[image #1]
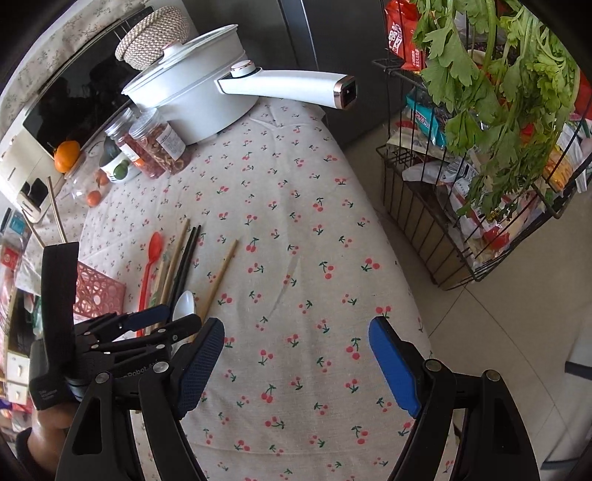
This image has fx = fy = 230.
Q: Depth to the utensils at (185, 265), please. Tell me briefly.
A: 25.7 centimetres from the camera.
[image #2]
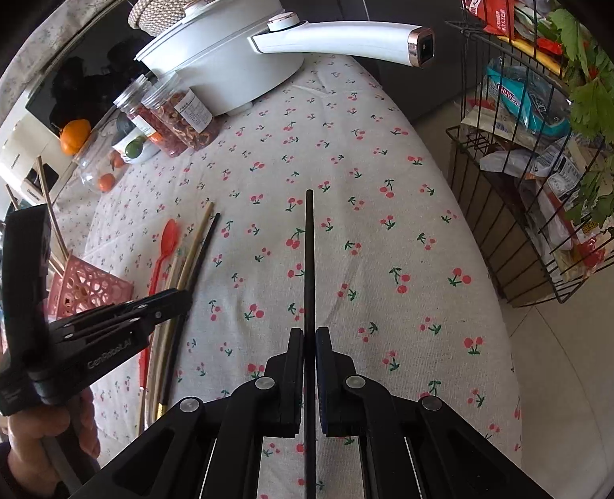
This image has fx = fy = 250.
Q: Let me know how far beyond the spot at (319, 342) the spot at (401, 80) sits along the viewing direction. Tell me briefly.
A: Approximately 36.5 centimetres.
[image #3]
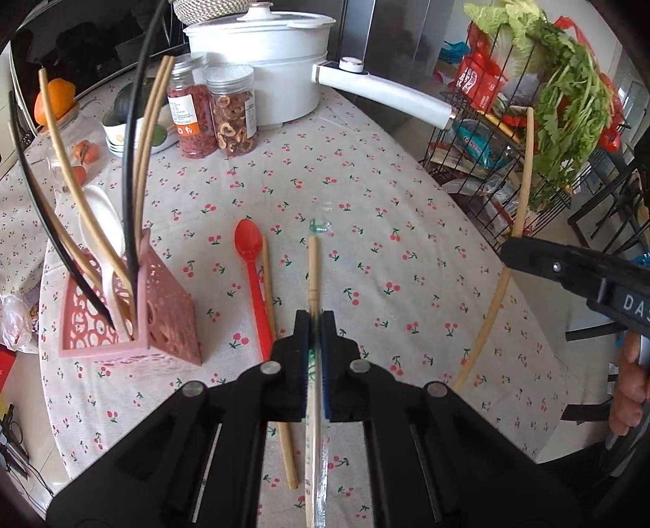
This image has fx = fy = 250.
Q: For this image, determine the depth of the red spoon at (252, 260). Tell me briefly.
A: I'd say 23.2 centimetres.
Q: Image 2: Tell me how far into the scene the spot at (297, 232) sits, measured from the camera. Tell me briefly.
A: 19.7 centimetres from the camera.
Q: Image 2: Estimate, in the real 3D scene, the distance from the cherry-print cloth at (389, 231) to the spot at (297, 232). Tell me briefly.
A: That's roughly 7.2 centimetres.
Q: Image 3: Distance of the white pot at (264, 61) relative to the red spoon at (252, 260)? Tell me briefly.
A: Looks like 25.3 centimetres.
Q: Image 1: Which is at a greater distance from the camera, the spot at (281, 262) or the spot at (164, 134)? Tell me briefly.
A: Farther: the spot at (164, 134)
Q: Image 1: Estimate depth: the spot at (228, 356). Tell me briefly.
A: 20.4 centimetres.
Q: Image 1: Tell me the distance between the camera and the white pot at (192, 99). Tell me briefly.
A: 25.7 centimetres.
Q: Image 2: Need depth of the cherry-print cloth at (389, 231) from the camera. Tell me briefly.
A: Close to 17.1 centimetres.
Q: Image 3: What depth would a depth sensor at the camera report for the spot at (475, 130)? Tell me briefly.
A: Roughly 32.7 centimetres.
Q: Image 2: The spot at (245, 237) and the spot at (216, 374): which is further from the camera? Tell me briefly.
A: The spot at (245, 237) is further.
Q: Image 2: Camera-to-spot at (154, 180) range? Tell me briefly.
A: Around 32.7 centimetres.
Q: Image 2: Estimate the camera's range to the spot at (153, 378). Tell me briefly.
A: 17.8 centimetres.
